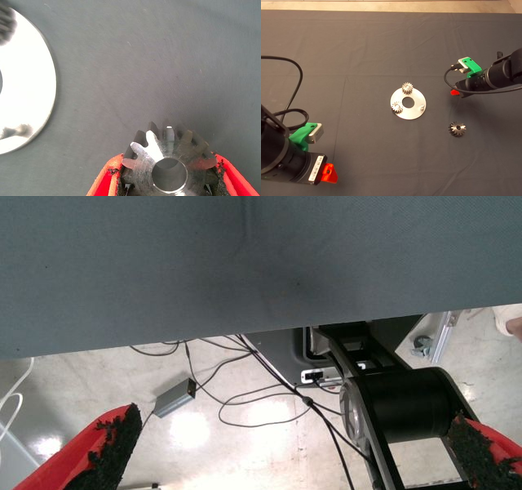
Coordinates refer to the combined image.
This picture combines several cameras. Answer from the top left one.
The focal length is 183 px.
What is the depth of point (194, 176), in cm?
7.6
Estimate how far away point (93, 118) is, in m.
0.17
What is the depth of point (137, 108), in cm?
17.0
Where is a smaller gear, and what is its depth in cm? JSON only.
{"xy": [151, 159], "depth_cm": 7.5}
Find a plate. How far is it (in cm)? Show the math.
Pixel: (30, 90)
Endpoints: (26, 19), (26, 143)
Apparent size = 143 − 19 = 124 px
True size ≈ 10.9 cm
Depth = focal length × true size / apparent size = 183 × 10.9 / 124 = 16.1 cm
